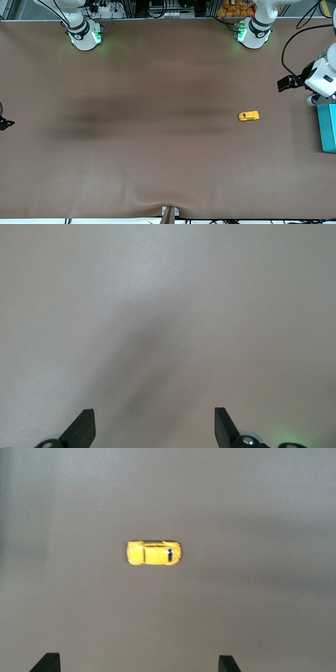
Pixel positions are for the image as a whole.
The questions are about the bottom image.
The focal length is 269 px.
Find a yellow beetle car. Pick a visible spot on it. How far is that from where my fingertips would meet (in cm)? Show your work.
Where the fingertips would meet: pixel (139, 670), depth ~ 16.4 cm
Yellow beetle car: pixel (155, 553), depth ~ 52.5 cm
Forward = object depth - fingertip depth = 52.5 - 16.4 = 36.1 cm
Right of the fingertips ~ 0.7 cm
Down from the fingertips ~ -9.3 cm
Total distance = sqrt(forward**2 + right**2 + down**2) = sqrt(36.1**2 + 0.7**2 + (-9.3)**2) = 37.3 cm
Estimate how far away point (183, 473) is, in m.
0.499
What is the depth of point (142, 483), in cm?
50.8
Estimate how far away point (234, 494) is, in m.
0.506
